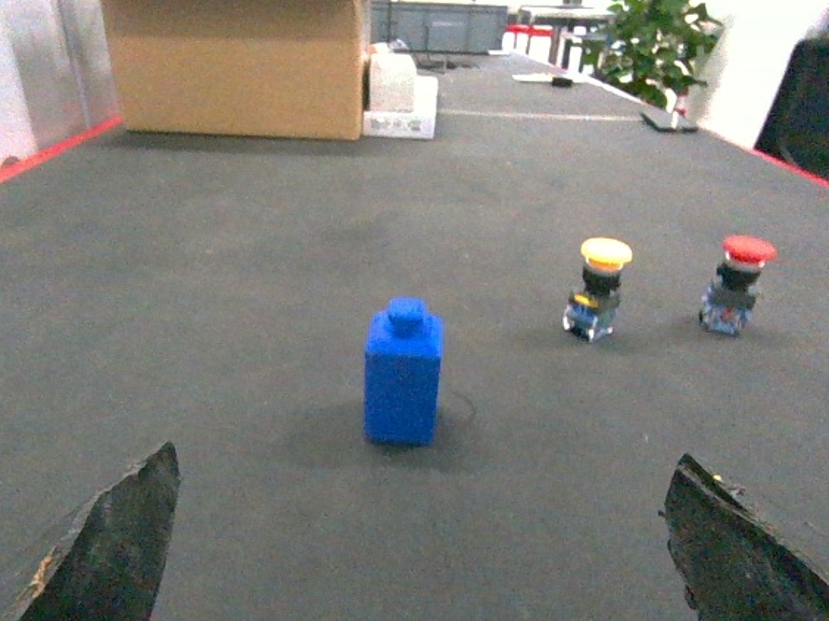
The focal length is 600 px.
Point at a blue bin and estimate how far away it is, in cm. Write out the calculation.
Position in the image: (405, 333)
Edge pixels: (397, 444), (407, 297)
Span in pixels = √((407 - 397)² + (444 - 297)²) = 147 px
True span ≈ 9.8 cm
Depth = focal length × true span / span in pixels = 600 × 9.8 / 147 = 40.0 cm
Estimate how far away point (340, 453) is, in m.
0.385
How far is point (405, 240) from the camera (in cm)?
70.9
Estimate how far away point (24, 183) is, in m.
0.864
